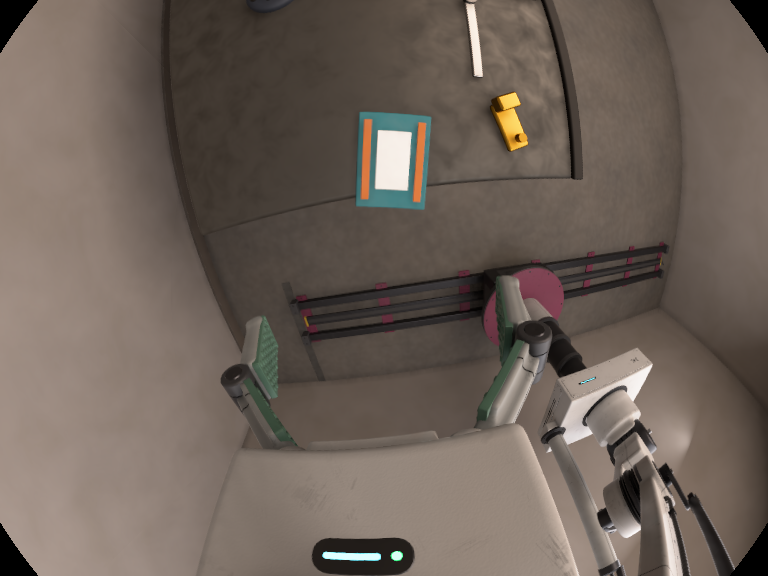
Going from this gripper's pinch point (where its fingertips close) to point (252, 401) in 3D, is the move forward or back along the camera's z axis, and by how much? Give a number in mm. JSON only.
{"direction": "back", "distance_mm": 66}

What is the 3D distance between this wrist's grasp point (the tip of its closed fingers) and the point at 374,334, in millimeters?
1440

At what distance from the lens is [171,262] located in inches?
40.20

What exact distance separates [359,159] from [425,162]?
120mm

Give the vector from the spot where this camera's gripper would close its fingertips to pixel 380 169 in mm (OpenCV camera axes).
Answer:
(-4, -228, 299)

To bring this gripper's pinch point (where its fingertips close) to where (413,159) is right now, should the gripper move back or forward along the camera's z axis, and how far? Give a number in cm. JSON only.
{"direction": "forward", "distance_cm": 29.4}

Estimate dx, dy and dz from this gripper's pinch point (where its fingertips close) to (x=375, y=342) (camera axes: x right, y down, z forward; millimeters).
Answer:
(-49, 311, 1442)

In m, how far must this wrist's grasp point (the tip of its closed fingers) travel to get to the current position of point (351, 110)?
0.424

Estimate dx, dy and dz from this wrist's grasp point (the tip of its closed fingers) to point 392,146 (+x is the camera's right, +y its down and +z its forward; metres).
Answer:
(0.017, -0.267, 0.280)

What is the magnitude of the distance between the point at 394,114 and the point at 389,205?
0.172m

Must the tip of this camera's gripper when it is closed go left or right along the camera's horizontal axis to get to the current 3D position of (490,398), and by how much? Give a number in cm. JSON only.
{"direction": "right", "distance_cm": 3.6}

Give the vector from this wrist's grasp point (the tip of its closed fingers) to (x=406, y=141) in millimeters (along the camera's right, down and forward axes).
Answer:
(42, -276, 276)

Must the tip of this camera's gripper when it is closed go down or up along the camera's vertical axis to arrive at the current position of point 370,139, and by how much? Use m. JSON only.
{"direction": "up", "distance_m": 0.278}

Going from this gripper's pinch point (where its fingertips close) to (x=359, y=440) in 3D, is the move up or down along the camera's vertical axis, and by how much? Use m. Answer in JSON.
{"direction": "down", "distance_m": 0.024}

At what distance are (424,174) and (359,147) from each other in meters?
0.128

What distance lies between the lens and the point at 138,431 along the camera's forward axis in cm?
62.6

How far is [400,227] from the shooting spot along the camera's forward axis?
129.7cm

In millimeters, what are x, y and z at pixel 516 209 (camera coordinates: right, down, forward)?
(689, -408, 1255)

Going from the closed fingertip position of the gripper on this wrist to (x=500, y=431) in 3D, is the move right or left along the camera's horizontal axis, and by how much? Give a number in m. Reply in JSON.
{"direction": "right", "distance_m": 0.029}

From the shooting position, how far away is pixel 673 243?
1311mm
